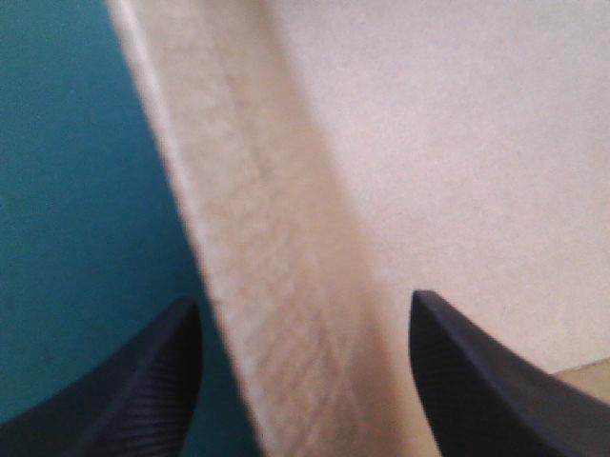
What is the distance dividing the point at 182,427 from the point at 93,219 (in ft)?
0.308

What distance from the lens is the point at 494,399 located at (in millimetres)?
73

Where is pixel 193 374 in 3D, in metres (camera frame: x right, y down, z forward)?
(-0.025, 0.040, 0.111)

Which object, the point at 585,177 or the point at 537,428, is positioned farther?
the point at 585,177

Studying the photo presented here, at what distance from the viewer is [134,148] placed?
169 mm

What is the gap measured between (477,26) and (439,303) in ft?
0.352

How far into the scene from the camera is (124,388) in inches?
3.02

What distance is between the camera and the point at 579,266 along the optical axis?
178 millimetres

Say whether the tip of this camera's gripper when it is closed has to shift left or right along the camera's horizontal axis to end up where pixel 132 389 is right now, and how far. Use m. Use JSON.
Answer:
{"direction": "left", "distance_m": 0.029}

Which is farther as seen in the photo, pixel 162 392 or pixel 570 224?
pixel 570 224

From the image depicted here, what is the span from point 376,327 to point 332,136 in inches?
2.89

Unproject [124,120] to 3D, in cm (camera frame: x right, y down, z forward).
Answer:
(-6.3, -3.0, 16.8)

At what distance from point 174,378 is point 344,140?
0.103 metres

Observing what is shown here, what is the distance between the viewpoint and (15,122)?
167 millimetres

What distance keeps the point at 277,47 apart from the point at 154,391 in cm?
12.1

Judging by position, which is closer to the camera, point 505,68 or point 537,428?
point 537,428

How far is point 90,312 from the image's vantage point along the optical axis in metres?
0.174

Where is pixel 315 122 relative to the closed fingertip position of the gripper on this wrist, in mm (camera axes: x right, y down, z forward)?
(4, -61, 49)

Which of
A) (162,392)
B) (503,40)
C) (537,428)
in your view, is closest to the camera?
(537,428)

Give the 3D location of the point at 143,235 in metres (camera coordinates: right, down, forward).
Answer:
(-0.058, 0.011, 0.173)

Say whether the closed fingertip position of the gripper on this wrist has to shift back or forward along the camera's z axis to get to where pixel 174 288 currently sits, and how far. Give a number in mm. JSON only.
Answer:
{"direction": "forward", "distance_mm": 55}

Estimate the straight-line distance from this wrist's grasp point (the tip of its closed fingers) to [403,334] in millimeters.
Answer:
71

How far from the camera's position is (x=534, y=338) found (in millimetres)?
181

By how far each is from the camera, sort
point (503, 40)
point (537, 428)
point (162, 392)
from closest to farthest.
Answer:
point (537, 428) < point (162, 392) < point (503, 40)

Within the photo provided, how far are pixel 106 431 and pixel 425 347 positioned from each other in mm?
68

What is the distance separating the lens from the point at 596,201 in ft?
0.572

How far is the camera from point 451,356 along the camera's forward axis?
0.092 metres
